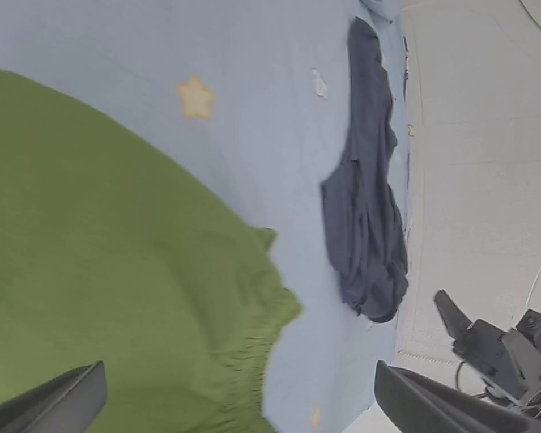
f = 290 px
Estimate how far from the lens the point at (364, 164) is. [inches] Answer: 18.9 in
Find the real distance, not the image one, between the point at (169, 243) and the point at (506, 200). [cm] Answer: 85.0 cm
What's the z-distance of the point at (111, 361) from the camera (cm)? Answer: 13.2 cm
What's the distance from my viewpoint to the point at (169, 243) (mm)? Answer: 153 mm
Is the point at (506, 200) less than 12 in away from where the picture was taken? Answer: No
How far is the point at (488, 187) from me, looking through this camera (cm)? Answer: 69.9 cm
